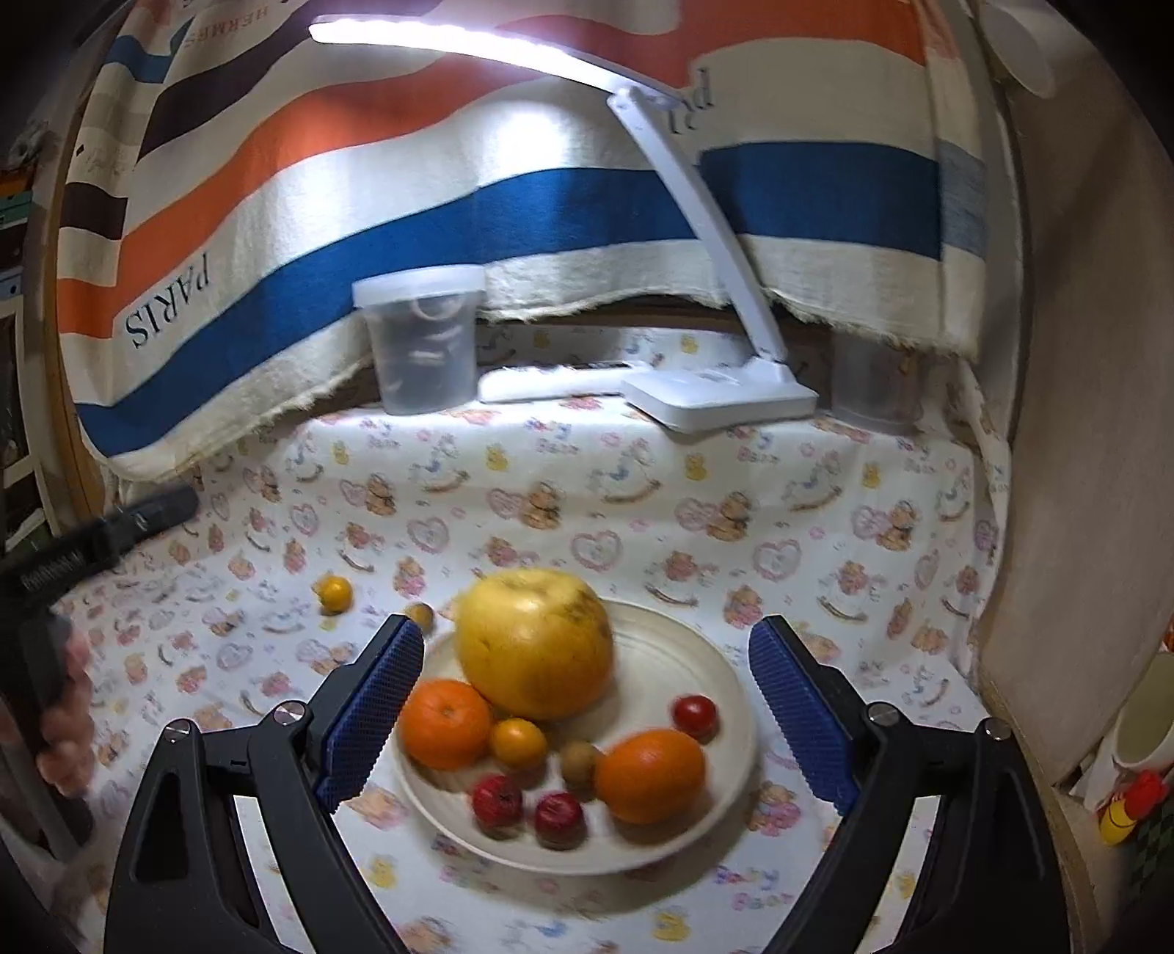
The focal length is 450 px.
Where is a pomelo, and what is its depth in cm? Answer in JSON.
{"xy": [536, 643], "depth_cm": 20.7}
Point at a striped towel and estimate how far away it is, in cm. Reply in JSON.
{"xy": [294, 221], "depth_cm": 23.7}
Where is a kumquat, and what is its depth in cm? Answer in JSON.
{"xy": [518, 743], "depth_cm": 19.4}
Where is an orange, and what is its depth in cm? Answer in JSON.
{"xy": [445, 723], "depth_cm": 19.0}
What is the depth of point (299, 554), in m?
0.361
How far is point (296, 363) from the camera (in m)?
0.286
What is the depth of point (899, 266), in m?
0.183
